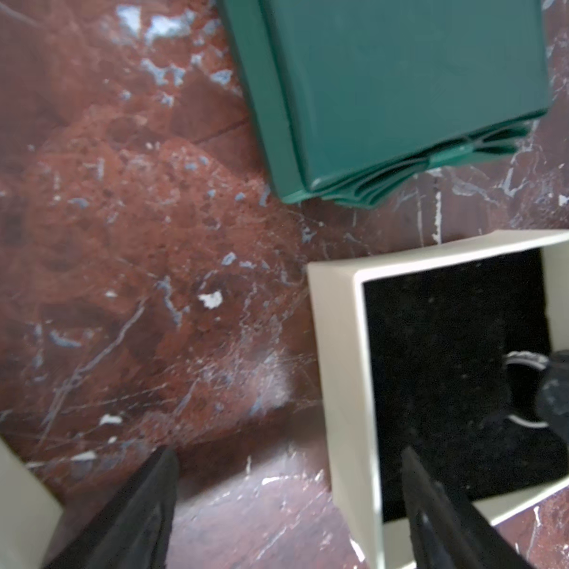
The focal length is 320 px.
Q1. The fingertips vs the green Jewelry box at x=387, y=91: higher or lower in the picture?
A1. The fingertips are lower in the picture.

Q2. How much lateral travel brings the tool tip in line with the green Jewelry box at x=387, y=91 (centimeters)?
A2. It's 2.2 cm right.

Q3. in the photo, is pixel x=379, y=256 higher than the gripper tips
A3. Yes.

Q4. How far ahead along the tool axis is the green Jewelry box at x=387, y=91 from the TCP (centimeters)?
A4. About 2.2 cm, forward only.

